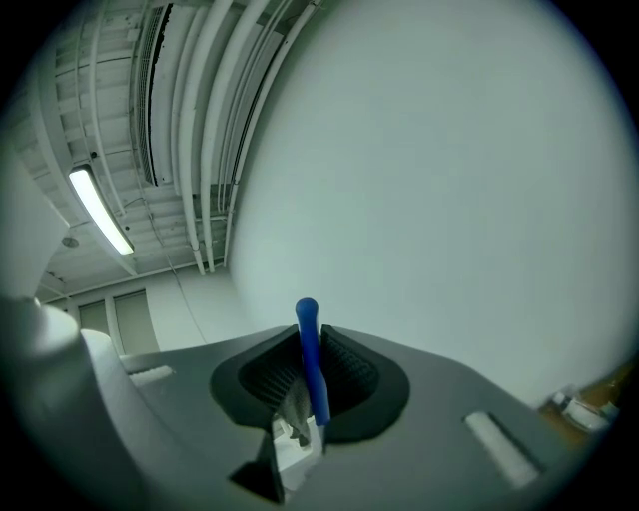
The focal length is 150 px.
Q1. Along the viewing direction, how far away is the toilet brush located at (310, 349)? I need it in centimeters. Round it. Reply in plain English.
A1. Looking through the camera, the toilet brush located at (310, 349) is about 9 cm away.

Q2. What depth would a depth sensor at the camera report for the wall located at (450, 180)? I need it in centimeters. Round it. Reply in plain English.
A2. Relative to the camera, the wall located at (450, 180) sits at a depth of 28 cm.

Q3. Estimate depth: the point at (212, 233). I need it in centimeters. Round it. Reply in plain English.
A3. The point at (212, 233) has a depth from the camera of 195 cm.

